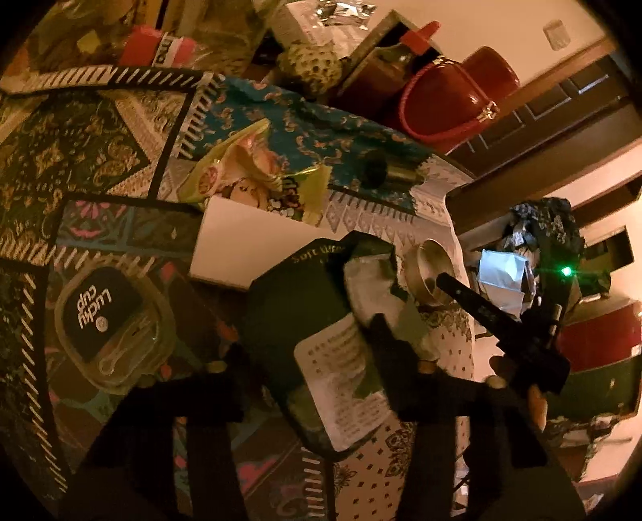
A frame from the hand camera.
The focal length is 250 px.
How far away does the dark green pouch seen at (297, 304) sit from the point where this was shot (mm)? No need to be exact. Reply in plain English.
Maybe 96 mm.
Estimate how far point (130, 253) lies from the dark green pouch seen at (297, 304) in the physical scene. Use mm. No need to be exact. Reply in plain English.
Roughly 110 mm.
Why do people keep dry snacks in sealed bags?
It keeps moisture and air out so they stay crisp longer.
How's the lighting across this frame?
It's uneven and warm, with dark corners and a fairly dim foreground.
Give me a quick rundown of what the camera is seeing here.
It's a sideways view of a table or similar surface covered in patterned cloths, with a dark green pouch, a white flat item, a yellow snack packet and a round clear-edged case on it. A red bag and other odds and ends sit toward the back. Dark gripper parts reach in from the bottom, and a black device with a green light is off to the right.
